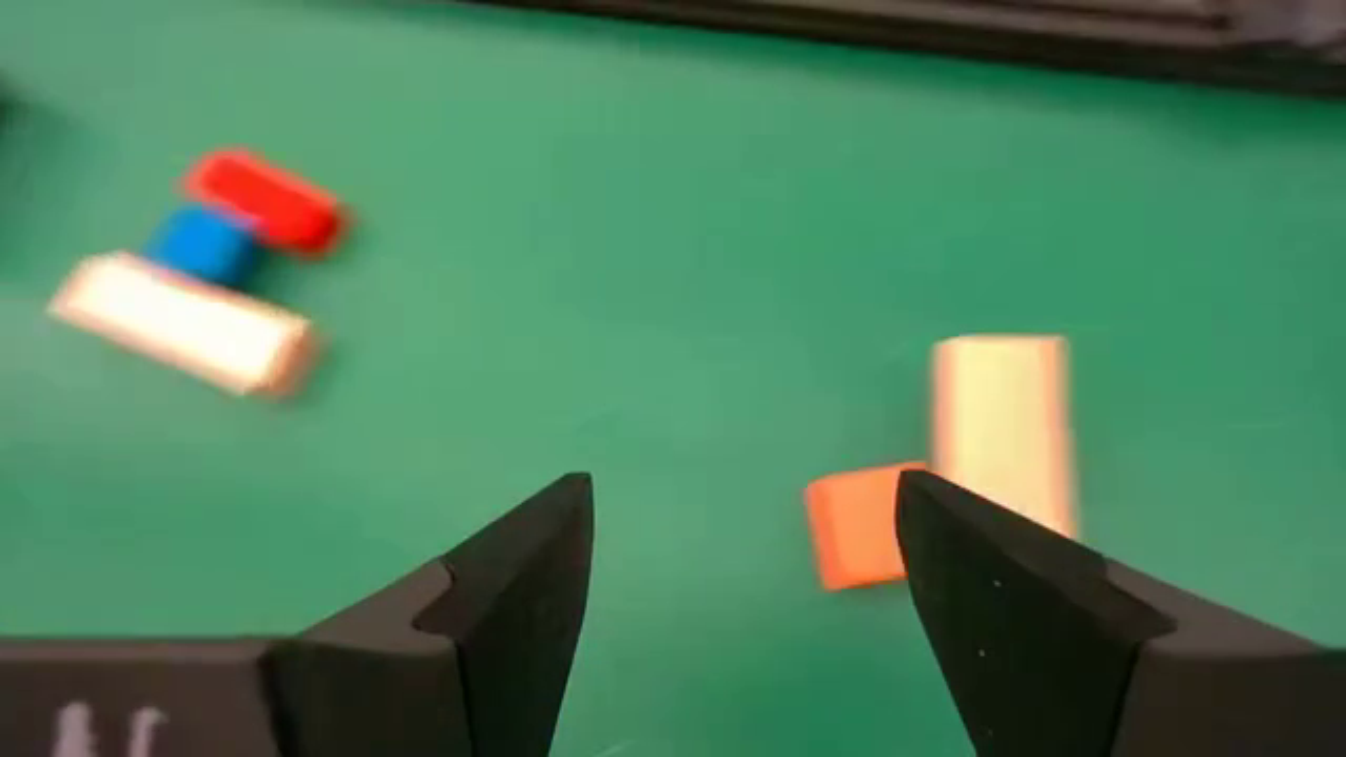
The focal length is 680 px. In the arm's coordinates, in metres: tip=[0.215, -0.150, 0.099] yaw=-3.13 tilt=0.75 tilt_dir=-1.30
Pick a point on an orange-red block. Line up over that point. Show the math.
Orange-red block: pixel (861, 524)
Going straight down, the gripper lands at: (792, 561)
Error right in the image ~ 0.021 m
Error up in the image ~ 0.008 m
Image right, in the arm's axes = (cos(yaw), sin(yaw)) = (cos(-3.13), sin(-3.13)) = (-1.000, -0.012)
Image up, in the arm's axes = (-sin(yaw), cos(yaw)) = (0.012, -1.000)
Move = error right * image right + error up * image up = 0.021 * (-1.000, -0.012) + 0.008 * (0.012, -1.000) = (-0.021, -0.008) m
New position = tip + move = (0.215, -0.150) + (-0.021, -0.008) = (0.194, -0.158) m
Length of the move = sqrt((-0.021)**2 + (-0.008)**2) = 0.022 m
Already lined up (within 0.02 m)? 0.022 >= 0.02, so no
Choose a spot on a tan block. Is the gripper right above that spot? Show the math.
Tan block: pixel (1006, 421)
Going straight down, the gripper lands at: (792, 561)
Error right in the image ~ 0.062 m
Error up in the image ~ 0.033 m
Image right, in the arm's axes = (cos(yaw), sin(yaw)) = (cos(-3.13), sin(-3.13)) = (-1.000, -0.012)
Image up, in the arm's axes = (-sin(yaw), cos(yaw)) = (0.012, -1.000)
Move = error right * image right + error up * image up = 0.062 * (-1.000, -0.012) + 0.033 * (0.012, -1.000) = (-0.062, -0.034) m
New position = tip + move = (0.215, -0.150) + (-0.062, -0.034) = (0.153, -0.184) m
Length of the move = sqrt((-0.062)**2 + (-0.034)**2) = 0.071 m
Lined up (within 0.02 m)? 0.071 >= 0.02, so no
